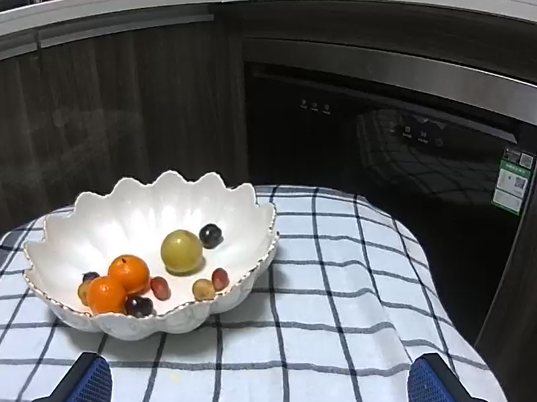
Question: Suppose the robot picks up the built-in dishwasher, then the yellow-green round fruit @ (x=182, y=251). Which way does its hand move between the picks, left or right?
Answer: Left

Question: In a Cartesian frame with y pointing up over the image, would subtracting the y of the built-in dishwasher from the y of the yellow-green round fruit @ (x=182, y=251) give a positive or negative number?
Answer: Negative

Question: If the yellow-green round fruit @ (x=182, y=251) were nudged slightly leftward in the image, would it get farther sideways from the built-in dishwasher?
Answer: Yes

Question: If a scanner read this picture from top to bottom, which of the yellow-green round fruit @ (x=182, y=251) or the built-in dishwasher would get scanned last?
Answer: The yellow-green round fruit

